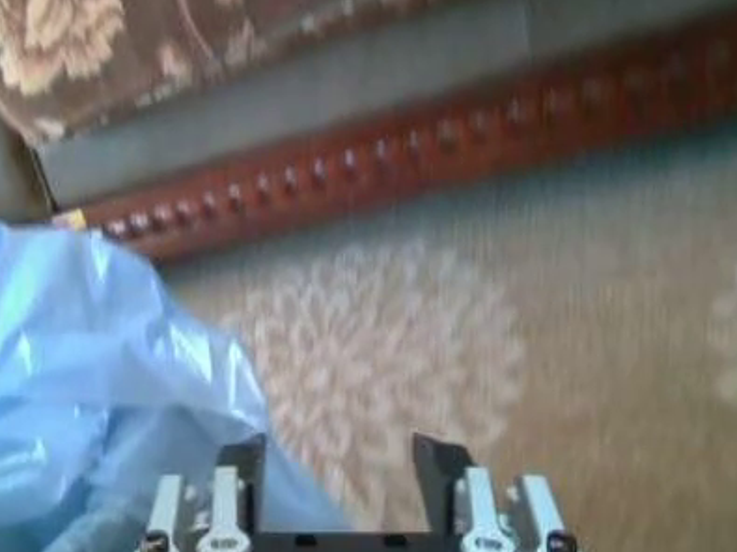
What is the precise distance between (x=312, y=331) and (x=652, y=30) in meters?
0.442

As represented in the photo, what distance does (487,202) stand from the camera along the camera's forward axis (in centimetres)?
82.6

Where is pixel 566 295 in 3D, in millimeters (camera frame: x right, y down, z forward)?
(204, 15, 659)

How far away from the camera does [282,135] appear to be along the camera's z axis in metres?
0.750

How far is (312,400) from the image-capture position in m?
0.663

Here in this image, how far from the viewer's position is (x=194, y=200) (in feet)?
2.593

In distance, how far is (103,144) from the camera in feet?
2.564

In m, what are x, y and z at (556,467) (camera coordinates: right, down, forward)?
(0.152, 0.117, 0.516)

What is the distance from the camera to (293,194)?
2.504ft

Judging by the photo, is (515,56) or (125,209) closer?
(515,56)

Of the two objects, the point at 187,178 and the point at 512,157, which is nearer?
the point at 512,157

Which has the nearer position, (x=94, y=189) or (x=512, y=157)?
(x=512, y=157)

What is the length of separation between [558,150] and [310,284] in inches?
13.26

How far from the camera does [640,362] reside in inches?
22.32

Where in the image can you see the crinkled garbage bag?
(19, 424)

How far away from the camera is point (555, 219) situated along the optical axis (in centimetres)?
76.0

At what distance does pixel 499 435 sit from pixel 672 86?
334 millimetres

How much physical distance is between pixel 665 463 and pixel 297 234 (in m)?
0.576
